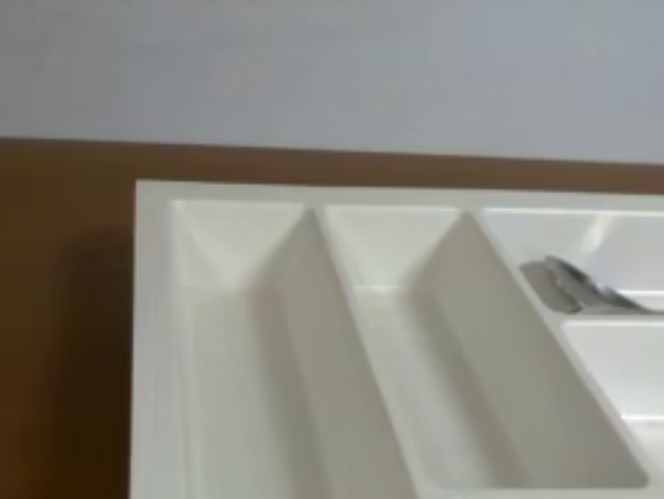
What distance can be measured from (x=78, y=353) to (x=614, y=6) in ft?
1.462

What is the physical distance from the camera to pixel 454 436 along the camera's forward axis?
38.7 cm

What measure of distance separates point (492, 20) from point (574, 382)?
338 mm

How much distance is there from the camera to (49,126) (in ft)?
1.947

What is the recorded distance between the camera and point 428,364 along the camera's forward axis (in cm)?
43.1

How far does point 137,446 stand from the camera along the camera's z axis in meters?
0.276

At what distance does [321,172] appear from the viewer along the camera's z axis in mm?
606

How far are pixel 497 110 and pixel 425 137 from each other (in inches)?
2.13

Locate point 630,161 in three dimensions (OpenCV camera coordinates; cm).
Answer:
(22.1, -6.6, 69.0)

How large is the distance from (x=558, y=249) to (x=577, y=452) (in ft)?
0.545

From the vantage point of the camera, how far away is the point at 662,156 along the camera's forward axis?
692 millimetres

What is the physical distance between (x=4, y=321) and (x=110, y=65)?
24.3 centimetres

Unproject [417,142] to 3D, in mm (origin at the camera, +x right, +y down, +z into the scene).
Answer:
(60, -78, 652)

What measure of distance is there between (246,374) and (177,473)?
0.146 meters

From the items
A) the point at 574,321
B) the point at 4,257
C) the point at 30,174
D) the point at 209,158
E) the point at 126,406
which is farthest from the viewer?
the point at 209,158

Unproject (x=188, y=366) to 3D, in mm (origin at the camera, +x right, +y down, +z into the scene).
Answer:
(-70, 56, 410)

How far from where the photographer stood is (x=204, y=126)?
61.6cm

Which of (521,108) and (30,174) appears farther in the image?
(521,108)

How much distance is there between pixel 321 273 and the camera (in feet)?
1.443

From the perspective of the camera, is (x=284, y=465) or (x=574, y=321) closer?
(x=284, y=465)

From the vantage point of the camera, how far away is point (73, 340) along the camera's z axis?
39.7 cm

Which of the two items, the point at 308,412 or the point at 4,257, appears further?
the point at 4,257

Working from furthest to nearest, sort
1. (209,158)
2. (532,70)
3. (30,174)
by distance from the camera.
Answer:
(532,70)
(209,158)
(30,174)
